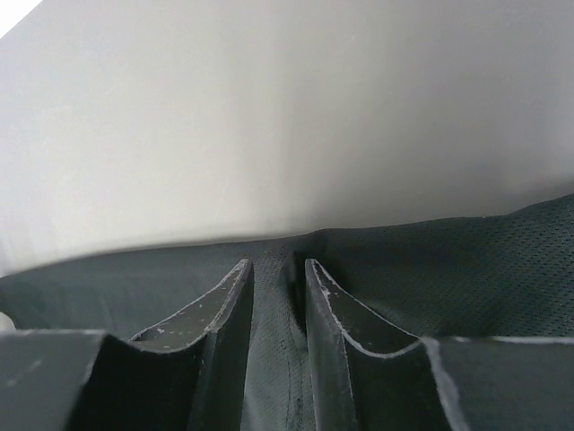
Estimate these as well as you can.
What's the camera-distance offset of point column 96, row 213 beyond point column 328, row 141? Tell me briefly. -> By about 122 mm.
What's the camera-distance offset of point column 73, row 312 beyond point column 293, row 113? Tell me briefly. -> By about 174 mm.
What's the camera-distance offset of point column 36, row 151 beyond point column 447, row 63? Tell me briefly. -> By about 189 mm.
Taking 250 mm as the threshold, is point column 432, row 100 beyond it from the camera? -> No.
